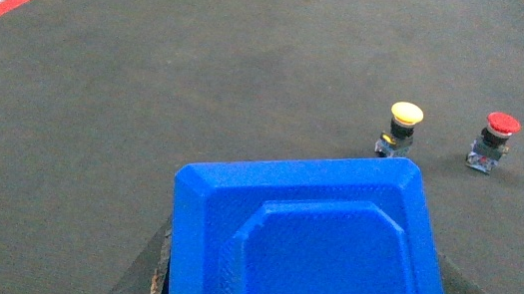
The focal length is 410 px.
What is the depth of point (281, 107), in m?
0.645
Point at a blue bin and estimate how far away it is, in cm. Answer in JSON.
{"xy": [304, 262], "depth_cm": 6.7}
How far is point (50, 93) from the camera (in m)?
0.612
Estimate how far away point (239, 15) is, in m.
0.939
